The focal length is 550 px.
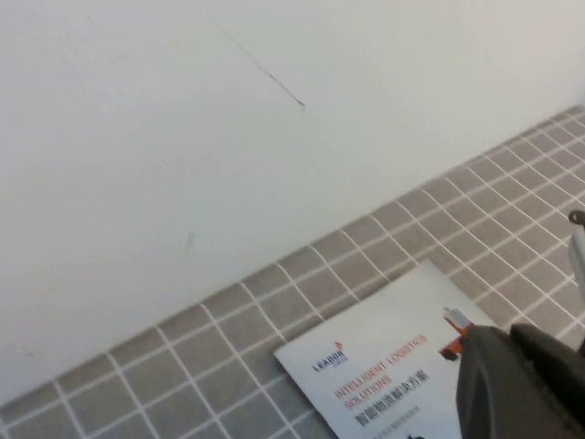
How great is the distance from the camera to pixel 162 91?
358 mm

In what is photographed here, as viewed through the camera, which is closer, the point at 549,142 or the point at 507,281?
the point at 507,281

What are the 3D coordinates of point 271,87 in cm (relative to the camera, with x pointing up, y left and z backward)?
(10.7, 1.3, -42.4)

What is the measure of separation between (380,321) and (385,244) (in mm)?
116

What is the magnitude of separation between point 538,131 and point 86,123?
771mm

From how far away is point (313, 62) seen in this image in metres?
0.44

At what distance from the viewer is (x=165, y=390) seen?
0.49 meters

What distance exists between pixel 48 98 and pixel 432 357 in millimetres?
419

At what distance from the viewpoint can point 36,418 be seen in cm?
46.3

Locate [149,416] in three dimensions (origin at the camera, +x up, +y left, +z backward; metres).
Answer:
(-0.162, 0.119, -0.475)

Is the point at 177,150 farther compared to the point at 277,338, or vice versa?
the point at 277,338

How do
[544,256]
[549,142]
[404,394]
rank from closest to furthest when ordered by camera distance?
[404,394], [544,256], [549,142]

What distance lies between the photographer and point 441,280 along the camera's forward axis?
62.8 centimetres

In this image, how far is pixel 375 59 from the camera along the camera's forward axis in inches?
19.12

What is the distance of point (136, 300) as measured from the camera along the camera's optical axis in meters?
0.50

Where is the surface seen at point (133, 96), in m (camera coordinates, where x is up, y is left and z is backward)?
(0.081, 0.097, -0.346)

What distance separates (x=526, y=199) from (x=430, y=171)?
0.14 metres

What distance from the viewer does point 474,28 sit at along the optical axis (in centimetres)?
55.9

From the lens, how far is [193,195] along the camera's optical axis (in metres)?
0.45

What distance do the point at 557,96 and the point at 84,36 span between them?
2.502 feet

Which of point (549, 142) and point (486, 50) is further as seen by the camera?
point (549, 142)

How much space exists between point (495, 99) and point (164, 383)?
1.727 feet

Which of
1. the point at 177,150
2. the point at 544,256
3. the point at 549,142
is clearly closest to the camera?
the point at 177,150
